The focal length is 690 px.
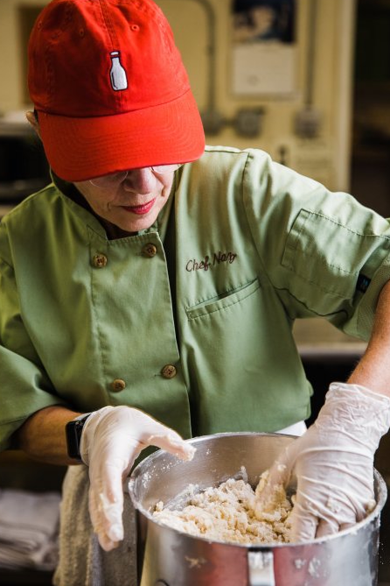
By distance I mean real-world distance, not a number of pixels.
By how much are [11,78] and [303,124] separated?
5.89 ft

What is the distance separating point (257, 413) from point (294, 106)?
321 cm

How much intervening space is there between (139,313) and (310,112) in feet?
10.5

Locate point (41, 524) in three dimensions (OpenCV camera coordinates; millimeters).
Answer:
(-490, 737, 2206)

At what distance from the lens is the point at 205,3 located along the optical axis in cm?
401

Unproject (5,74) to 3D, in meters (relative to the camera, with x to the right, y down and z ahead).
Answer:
(-1.15, -1.32, 4.19)

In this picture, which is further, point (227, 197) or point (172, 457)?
point (227, 197)

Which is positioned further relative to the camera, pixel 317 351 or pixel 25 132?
pixel 25 132

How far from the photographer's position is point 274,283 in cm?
131

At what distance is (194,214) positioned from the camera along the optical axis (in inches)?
50.5

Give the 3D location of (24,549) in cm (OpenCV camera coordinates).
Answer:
(-52, 79, 212)

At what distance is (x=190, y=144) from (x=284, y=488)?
544 millimetres

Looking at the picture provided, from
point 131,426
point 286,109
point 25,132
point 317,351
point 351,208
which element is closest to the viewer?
point 131,426

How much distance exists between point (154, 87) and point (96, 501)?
0.61 meters

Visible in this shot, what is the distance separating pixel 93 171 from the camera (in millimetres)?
1038

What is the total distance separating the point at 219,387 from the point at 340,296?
282mm

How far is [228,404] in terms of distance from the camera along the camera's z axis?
130 centimetres

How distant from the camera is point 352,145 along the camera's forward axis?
5.10m

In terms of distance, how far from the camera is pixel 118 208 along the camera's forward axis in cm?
116

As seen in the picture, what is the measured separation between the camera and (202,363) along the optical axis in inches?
50.6

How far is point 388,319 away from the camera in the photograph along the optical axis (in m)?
1.13

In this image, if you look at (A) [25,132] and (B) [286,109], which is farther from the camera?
(B) [286,109]

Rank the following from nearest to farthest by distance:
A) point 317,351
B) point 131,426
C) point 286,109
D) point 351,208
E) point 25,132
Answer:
point 131,426 → point 351,208 → point 317,351 → point 25,132 → point 286,109
